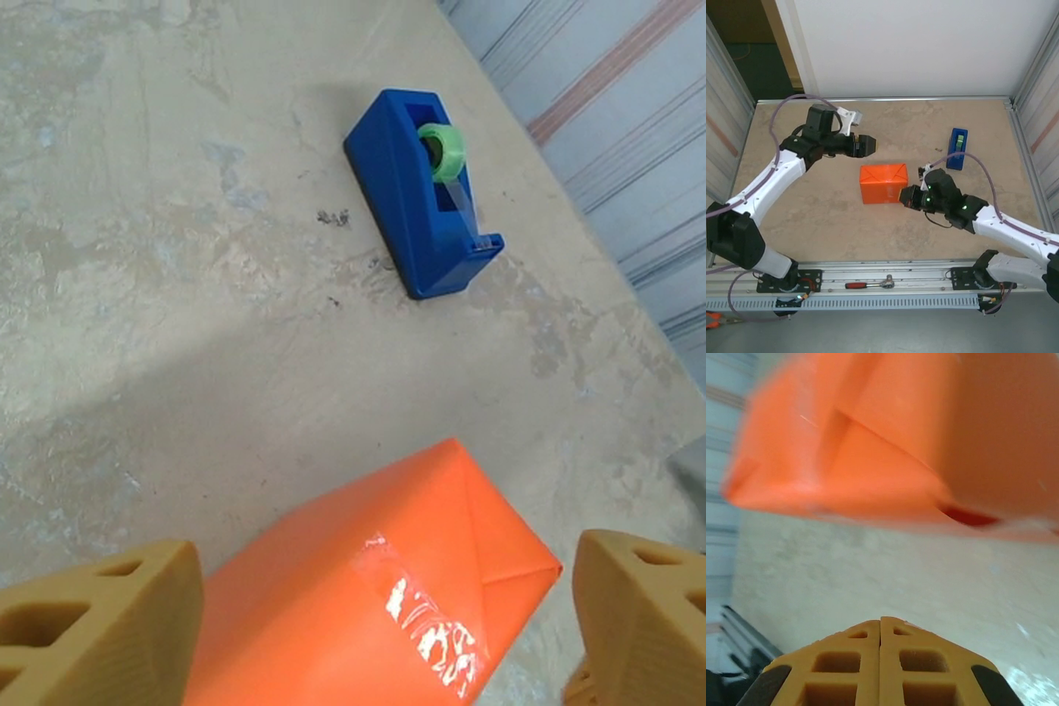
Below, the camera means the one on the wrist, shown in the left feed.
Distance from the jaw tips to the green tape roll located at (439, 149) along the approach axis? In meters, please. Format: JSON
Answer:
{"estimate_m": 0.382}
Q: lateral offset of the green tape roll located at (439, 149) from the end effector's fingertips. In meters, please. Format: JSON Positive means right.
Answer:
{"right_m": 0.043}
